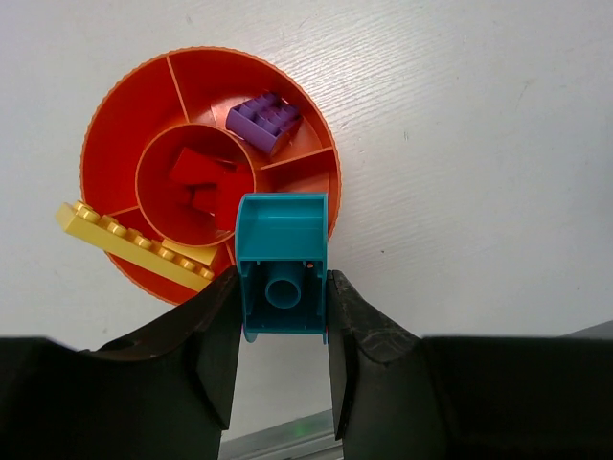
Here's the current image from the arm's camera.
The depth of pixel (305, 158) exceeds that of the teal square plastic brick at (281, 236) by 2.8 in.
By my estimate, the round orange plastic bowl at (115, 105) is 8.4 in from the camera.
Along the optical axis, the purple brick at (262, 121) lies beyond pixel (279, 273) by 3.4 in.
